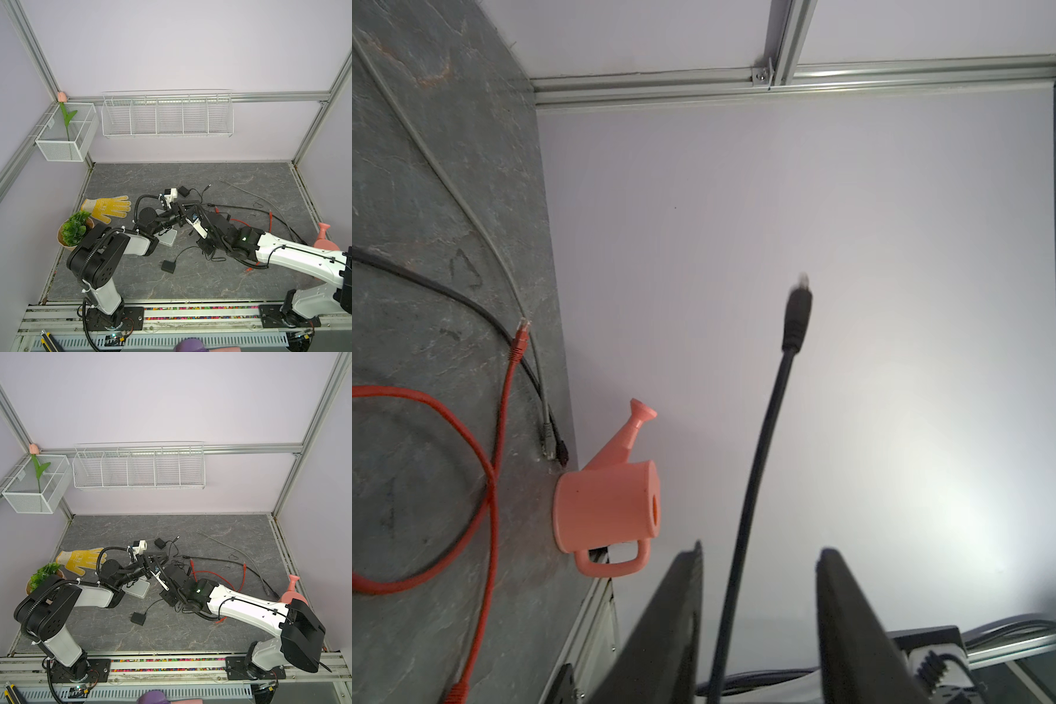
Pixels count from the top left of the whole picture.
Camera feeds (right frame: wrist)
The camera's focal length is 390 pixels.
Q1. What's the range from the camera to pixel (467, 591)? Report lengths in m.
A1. 0.345

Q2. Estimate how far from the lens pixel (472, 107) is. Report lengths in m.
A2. 0.434

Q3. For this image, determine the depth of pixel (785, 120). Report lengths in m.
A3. 0.692

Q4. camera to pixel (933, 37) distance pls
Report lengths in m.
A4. 0.600

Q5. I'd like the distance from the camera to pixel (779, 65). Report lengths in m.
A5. 0.620

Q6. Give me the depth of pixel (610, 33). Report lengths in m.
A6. 0.576

